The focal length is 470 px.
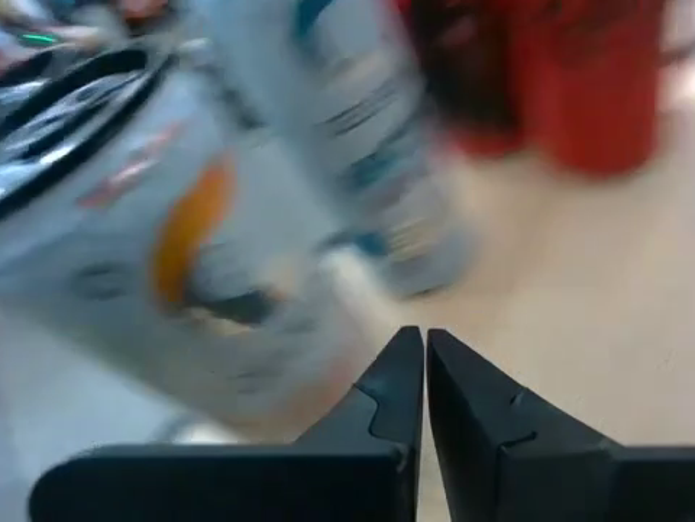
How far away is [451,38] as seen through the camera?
20.9 cm

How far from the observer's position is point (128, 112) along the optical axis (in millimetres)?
108

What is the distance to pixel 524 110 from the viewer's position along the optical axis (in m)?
0.231

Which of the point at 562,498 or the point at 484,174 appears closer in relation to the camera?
the point at 562,498

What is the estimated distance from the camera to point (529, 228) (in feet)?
0.715

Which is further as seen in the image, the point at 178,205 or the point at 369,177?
the point at 369,177

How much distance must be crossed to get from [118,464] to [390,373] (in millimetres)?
50

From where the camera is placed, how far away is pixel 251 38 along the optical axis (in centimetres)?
13.4

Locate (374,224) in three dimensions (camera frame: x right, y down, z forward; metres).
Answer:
(0.011, -0.015, 0.188)

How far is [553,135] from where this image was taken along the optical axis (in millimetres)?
215

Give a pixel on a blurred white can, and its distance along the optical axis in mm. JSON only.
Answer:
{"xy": [131, 248], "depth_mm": 117}

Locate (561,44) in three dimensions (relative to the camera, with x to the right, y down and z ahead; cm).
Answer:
(8.3, -8.4, 17.6)

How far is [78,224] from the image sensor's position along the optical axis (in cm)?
11.0

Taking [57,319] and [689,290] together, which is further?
[689,290]

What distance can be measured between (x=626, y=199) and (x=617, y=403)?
0.317 feet

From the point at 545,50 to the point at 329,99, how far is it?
9.8 centimetres

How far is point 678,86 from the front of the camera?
0.747 ft

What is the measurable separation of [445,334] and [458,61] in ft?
0.533
